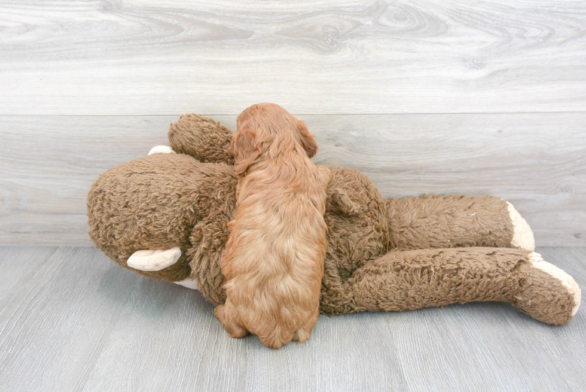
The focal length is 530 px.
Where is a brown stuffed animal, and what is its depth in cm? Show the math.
Position in the image: (356, 236)
Edge pixels: (91, 193), (575, 283)
Apparent size = sqrt((575 - 91)^2 + (283 - 193)^2) = 492 px
Physical size: about 61.1 cm
Distance from the camera = focal length * physical size / apparent size = 530 * 61.1 / 492 = 65.8 cm
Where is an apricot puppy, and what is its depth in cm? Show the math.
Position in the image: (275, 229)
Edge pixels: (273, 348), (277, 105)
Apparent size = sqrt((277 - 273)^2 + (348 - 105)^2) = 243 px
Physical size: about 27.3 cm
Distance from the camera = focal length * physical size / apparent size = 530 * 27.3 / 243 = 59.5 cm
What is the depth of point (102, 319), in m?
0.67
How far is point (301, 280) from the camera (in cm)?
58.9
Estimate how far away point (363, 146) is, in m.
0.76
